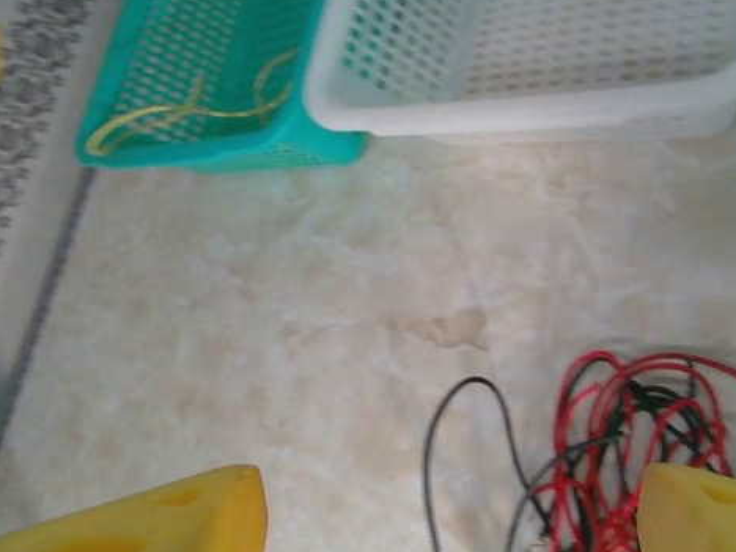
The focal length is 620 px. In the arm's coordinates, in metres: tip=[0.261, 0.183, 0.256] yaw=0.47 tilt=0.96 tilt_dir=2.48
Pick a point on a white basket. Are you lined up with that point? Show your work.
White basket: pixel (499, 7)
Where the gripper would land, going straight down: (720, 502)
Error right in the picture ~ -0.093 m
Error up in the picture ~ 0.336 m
Picture right, in the arm's axes = (cos(yaw), sin(yaw)) = (cos(0.47), sin(0.47)) = (0.892, 0.453)
Picture up, in the arm's axes = (-sin(yaw), cos(yaw)) = (-0.453, 0.892)
Move = error right * picture right + error up * picture up = -0.093 * (0.892, 0.453) + 0.336 * (-0.453, 0.892) = (-0.235, 0.258) m
Target = tip + move = (0.261, 0.183) + (-0.235, 0.258) = (0.026, 0.441) m
Length of the move = sqrt((-0.235)**2 + 0.258**2) = 0.349 m
Lined up (within 0.02 m)? 0.349 >= 0.02, so no
